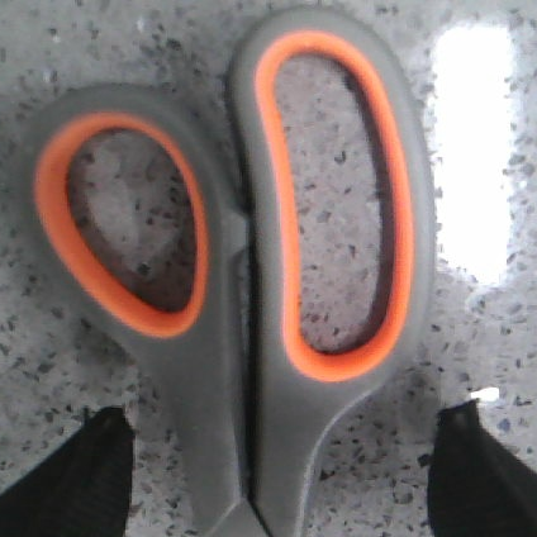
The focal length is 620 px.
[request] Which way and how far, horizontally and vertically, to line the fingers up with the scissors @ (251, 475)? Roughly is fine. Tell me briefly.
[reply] 6 mm to the left and 12 mm down, roughly.
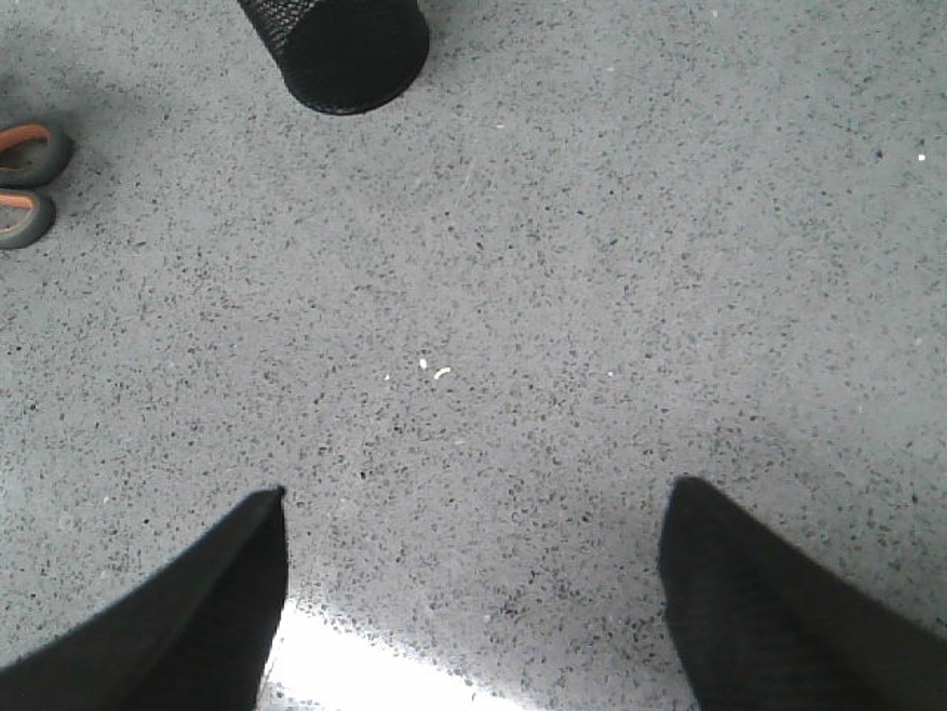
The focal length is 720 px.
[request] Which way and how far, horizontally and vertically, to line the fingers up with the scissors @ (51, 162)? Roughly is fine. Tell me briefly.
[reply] 230 mm to the left and 22 mm up, roughly.
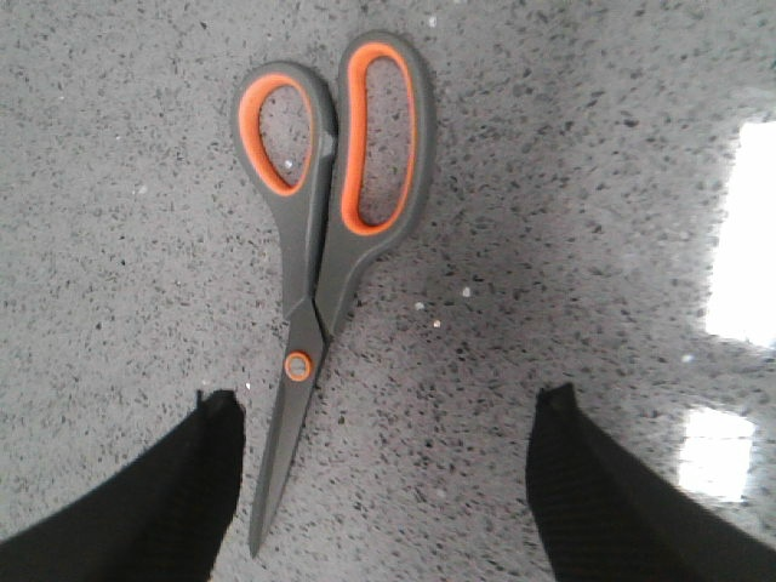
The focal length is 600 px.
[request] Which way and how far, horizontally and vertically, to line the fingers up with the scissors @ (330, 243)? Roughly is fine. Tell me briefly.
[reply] 19 mm to the left and 5 mm up, roughly.
